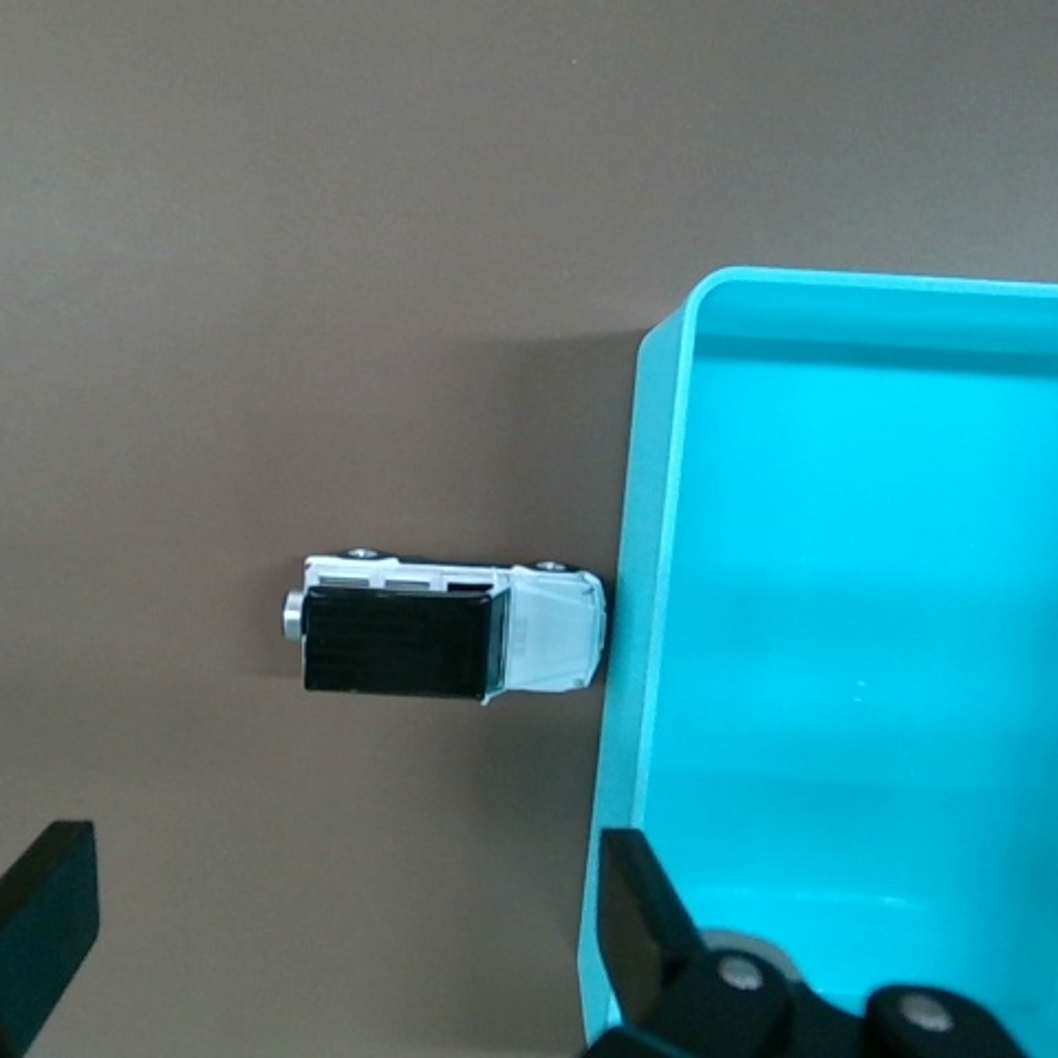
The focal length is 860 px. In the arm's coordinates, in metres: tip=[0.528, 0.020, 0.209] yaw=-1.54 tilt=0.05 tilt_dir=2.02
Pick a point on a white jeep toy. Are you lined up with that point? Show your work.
White jeep toy: pixel (441, 631)
Where the gripper would land: (396, 632)
Error right in the picture ≈ 0.017 m
Error up in the picture ≈ 0.000 m
Picture right, in the arm's axes = (cos(yaw), sin(yaw)) = (cos(-1.54), sin(-1.54)) = (0.031, -1.000)
Picture up, in the arm's axes = (-sin(yaw), cos(yaw)) = (1.000, 0.031)
Move = error right × picture right + error up × picture up = 0.017 × (0.031, -1.000) + 0.000 × (1.000, 0.031) = (0.001, -0.017) m
New position = tip + move = (0.528, 0.020) + (0.001, -0.017) = (0.529, 0.003) m
Length of the move = √(0.001² + (-0.017)²) = 0.017 m
Lined up (within 0.02 m)? 0.017 < 0.02, so yes
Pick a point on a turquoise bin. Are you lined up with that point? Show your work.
Turquoise bin: pixel (915, 660)
Where the gripper would land: (396, 632)
Error right in the picture ≈ 0.226 m
Error up in the picture ≈ -0.027 m
Picture right, in the arm's axes = (cos(yaw), sin(yaw)) = (cos(-1.54), sin(-1.54)) = (0.031, -1.000)
Picture up, in the arm's axes = (-sin(yaw), cos(yaw)) = (1.000, 0.031)
Move = error right × picture right + error up × picture up = 0.226 × (0.031, -1.000) + (-0.027) × (1.000, 0.031) = (-0.020, -0.227) m
New position = tip + move = (0.528, 0.020) + (-0.020, -0.227) = (0.508, -0.207) m
Length of the move = √((-0.020)² + (-0.227)²) = 0.228 m
Lined up (within 0.02 m)? 0.228 ≥ 0.02, so no
